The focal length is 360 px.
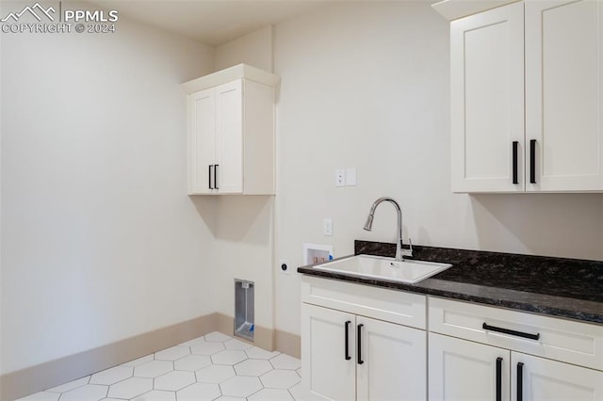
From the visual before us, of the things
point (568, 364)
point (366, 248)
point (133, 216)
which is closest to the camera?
point (568, 364)

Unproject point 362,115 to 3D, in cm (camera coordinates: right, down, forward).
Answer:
(40, -56, 238)

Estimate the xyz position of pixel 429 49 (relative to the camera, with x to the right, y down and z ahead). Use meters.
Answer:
(0.74, -0.88, 2.10)

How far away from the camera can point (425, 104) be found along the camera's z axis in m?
2.11

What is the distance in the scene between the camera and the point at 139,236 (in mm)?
2818

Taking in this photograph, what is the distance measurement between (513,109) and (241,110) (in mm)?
1752

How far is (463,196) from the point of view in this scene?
1976 millimetres

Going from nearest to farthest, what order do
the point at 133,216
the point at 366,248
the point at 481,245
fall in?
the point at 481,245 < the point at 366,248 < the point at 133,216

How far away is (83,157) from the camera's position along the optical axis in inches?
98.6

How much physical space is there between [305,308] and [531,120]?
141cm

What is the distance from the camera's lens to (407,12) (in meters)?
2.18

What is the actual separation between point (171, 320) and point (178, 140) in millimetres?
1512

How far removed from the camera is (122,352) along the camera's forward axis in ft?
8.81

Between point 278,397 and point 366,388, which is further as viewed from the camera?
point 278,397

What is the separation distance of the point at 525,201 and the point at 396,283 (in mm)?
805

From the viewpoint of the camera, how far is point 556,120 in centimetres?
148

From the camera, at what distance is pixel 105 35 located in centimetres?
261

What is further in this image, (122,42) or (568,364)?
(122,42)

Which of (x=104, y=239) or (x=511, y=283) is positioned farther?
(x=104, y=239)

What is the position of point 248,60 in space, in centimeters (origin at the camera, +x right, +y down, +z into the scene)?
(-45, -118, 304)

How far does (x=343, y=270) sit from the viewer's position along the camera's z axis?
6.77 feet

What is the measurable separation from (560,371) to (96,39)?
10.5 ft

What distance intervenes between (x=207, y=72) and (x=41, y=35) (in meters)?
1.27
